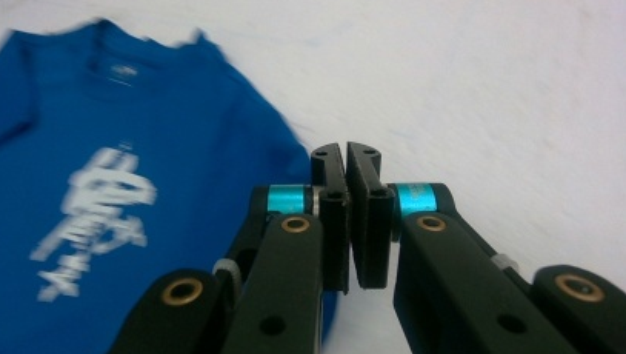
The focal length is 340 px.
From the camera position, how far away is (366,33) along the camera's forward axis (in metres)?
0.222

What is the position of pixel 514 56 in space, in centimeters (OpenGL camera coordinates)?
(11.2, 6.7, -18.5)

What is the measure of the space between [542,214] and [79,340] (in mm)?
208

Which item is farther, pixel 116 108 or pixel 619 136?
pixel 116 108

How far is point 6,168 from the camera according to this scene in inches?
8.88

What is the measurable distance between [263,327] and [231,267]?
2.0 cm

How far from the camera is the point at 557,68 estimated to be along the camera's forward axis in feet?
0.573

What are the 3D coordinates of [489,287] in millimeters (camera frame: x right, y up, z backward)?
(29, -18, -55)

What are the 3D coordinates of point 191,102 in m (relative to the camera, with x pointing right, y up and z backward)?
(-0.077, 0.047, -0.210)

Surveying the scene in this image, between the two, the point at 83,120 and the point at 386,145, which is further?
the point at 83,120

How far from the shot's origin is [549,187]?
0.144m

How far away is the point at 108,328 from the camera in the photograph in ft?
0.483

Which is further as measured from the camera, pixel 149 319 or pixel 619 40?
pixel 619 40

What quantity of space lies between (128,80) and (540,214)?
27.0 cm

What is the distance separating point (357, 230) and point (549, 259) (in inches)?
3.49

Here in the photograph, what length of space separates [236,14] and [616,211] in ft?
0.880

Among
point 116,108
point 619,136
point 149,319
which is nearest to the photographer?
point 149,319

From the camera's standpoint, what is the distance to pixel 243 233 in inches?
3.13

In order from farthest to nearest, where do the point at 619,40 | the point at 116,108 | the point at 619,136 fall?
the point at 116,108, the point at 619,40, the point at 619,136

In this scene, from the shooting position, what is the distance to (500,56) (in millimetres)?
187

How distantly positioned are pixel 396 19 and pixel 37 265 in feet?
0.849

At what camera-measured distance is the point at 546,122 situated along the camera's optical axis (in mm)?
160

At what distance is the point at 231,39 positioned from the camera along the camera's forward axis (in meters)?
0.250
